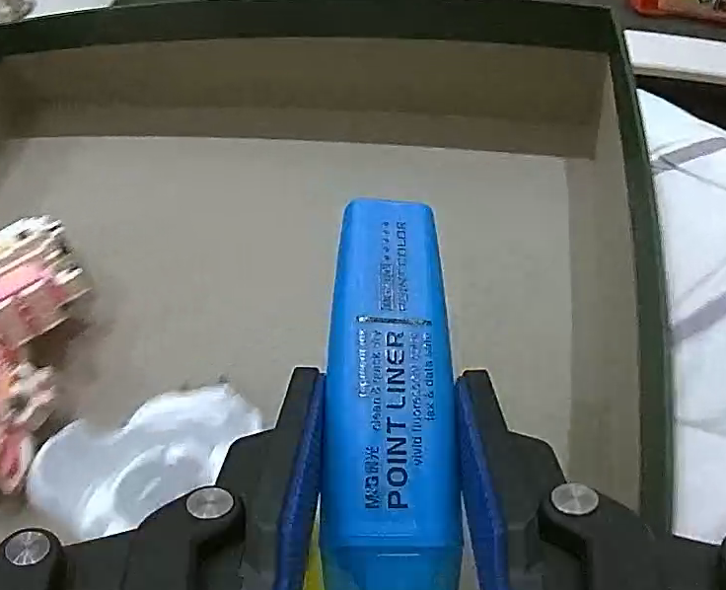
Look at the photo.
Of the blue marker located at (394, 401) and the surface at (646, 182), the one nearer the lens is the blue marker located at (394, 401).
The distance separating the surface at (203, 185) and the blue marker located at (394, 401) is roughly 6 in.
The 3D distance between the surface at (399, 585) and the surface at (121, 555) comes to 2 in.
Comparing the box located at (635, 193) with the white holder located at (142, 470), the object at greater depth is the box.
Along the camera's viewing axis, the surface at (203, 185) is 9 in out.
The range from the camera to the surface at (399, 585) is 4 in.
